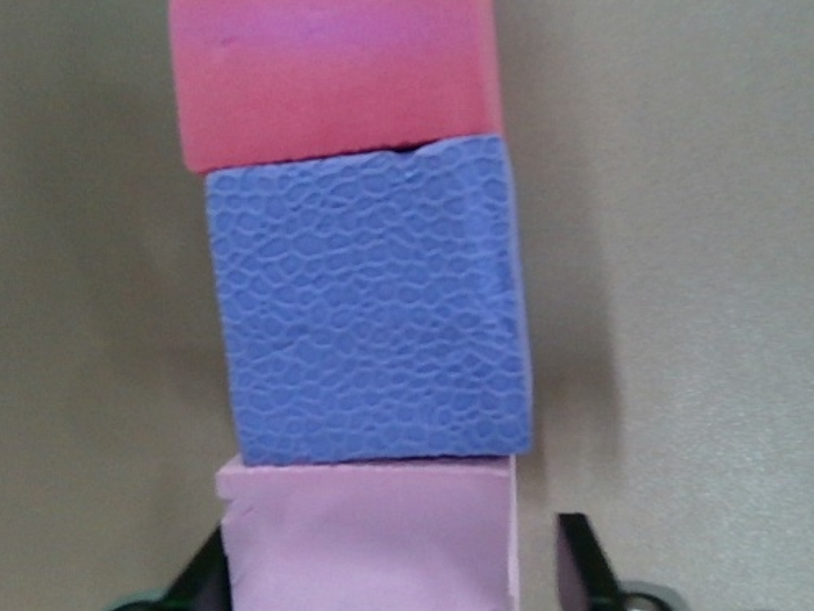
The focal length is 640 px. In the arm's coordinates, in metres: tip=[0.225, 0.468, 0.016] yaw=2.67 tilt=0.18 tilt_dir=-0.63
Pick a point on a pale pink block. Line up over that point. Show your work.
Pale pink block: pixel (369, 569)
Where the gripper would land: (406, 533)
Offset right in the image ~ 0.002 m
Offset up in the image ~ 0.011 m, after correcting for the viewing angle (in raw pixels, the point is below the landing spot)
Image right, in the arm's axes = (cos(yaw), sin(yaw)) = (cos(2.67), sin(2.67)) = (-0.891, 0.454)
Image up, in the arm's axes = (-sin(yaw), cos(yaw)) = (-0.454, -0.891)
Move = offset right * image right + offset up * image up = 0.002 * (-0.891, 0.454) + 0.011 * (-0.454, -0.891) = (-0.007, -0.009) m
New position = tip + move = (0.225, 0.468) + (-0.007, -0.009) = (0.218, 0.459) m
Length of the move = sqrt((-0.007)**2 + (-0.009)**2) = 0.011 m
Lined up already (within 0.02 m)? 0.011 < 0.02, so yes
